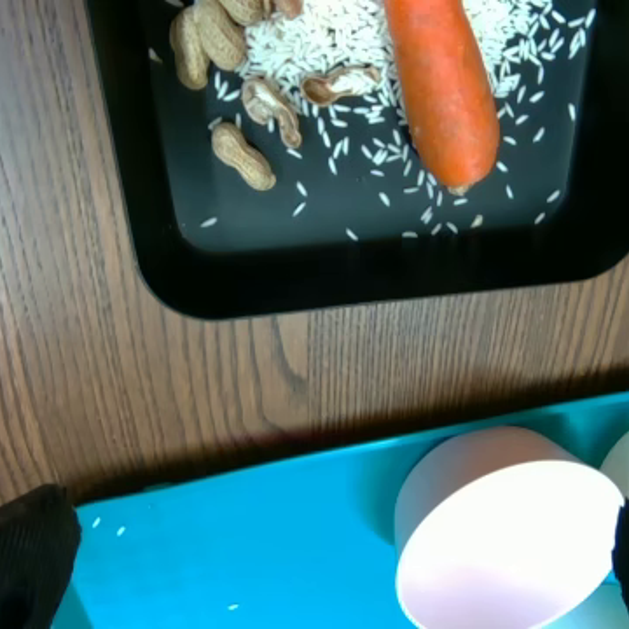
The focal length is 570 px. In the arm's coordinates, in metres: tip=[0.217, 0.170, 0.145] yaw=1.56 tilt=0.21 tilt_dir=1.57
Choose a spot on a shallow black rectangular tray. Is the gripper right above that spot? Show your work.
Shallow black rectangular tray: at (278, 262)
Spot straight below the gripper: (267, 238)
Offset right in the image ≈ 0.004 m
Offset up in the image ≈ -0.010 m
Image right, in the arm's axes = (cos(yaw), sin(yaw)) = (cos(1.56), sin(1.56)) = (0.011, 1.000)
Image up, in the arm's axes = (-sin(yaw), cos(yaw)) = (-1.000, 0.011)
Move = offset right · image right + offset up · image up = 0.004 · (0.011, 1.000) + (-0.010) · (-1.000, 0.011) = (0.010, 0.004) m
Goal = tip + move = (0.217, 0.170) + (0.010, 0.004) = (0.227, 0.174) m
Length of the move = √(0.010² + 0.004²) = 0.011 m
Lined up (within 0.02 m)? 0.011 < 0.02, so yes
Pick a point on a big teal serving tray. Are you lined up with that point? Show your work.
Big teal serving tray: at (250, 547)
Spot straight below the gripper: (267, 238)
Offset right in the image ≈ -0.018 m
Offset up in the image ≈ -0.171 m
Image right, in the arm's axes = (cos(yaw), sin(yaw)) = (cos(1.56), sin(1.56)) = (0.011, 1.000)
Image up, in the arm's axes = (-sin(yaw), cos(yaw)) = (-1.000, 0.011)
Move = offset right · image right + offset up · image up = -0.018 · (0.011, 1.000) + (-0.171) · (-1.000, 0.011) = (0.171, -0.020) m
Goal = tip + move = (0.217, 0.170) + (0.171, -0.020) = (0.388, 0.150) m
Length of the move = √(0.171² + (-0.020)²) = 0.172 m
Lined up (within 0.02 m)? 0.172 ≥ 0.02, so no
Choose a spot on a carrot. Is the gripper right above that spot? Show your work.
Carrot: at (444, 79)
Spot straight below the gripper: (267, 238)
Offset right in the image ≈ 0.059 m
Offset up in the image ≈ 0.061 m
Image right, in the arm's axes = (cos(yaw), sin(yaw)) = (cos(1.56), sin(1.56)) = (0.011, 1.000)
Image up, in the arm's axes = (-sin(yaw), cos(yaw)) = (-1.000, 0.011)
Move = offset right · image right + offset up · image up = 0.059 · (0.011, 1.000) + 0.061 · (-1.000, 0.011) = (-0.060, 0.060) m
Goal = tip + move = (0.217, 0.170) + (-0.060, 0.060) = (0.157, 0.230) m
Length of the move = √((-0.060)² + 0.060²) = 0.085 m
Lined up (within 0.02 m)? 0.085 ≥ 0.02, so no
